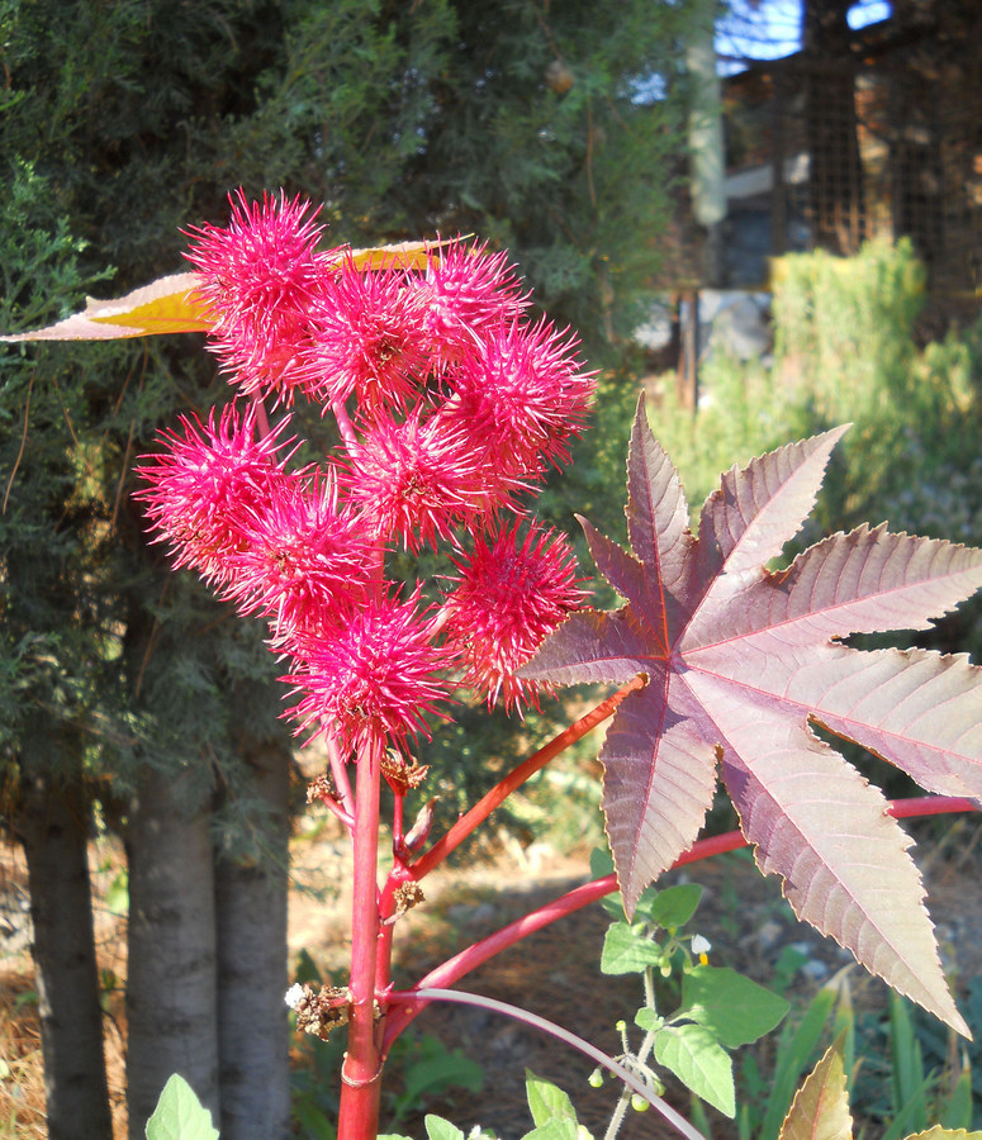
The image puts the broad green leaf near (x=730, y=1005) at a depth of 36.0 cm.
Comparing the red branching stem near (x=596, y=892) and the small green plant near (x=689, y=992), the more distant object is the small green plant.
Between the surface at (x=698, y=635) and the surface at (x=319, y=5), the nearer to the camera turns out to be the surface at (x=698, y=635).
Looking through the camera, the surface at (x=338, y=199) is about 49.1 cm away.
Relative to the camera, the surface at (x=36, y=138) sits at a depth of 43.9 cm.
The red branching stem near (x=596, y=892) and the small green plant near (x=689, y=992) are 7.3 cm apart.
The actual distance between the broad green leaf near (x=730, y=1005) and the surface at (x=338, y=199) is close to 29.4 cm.
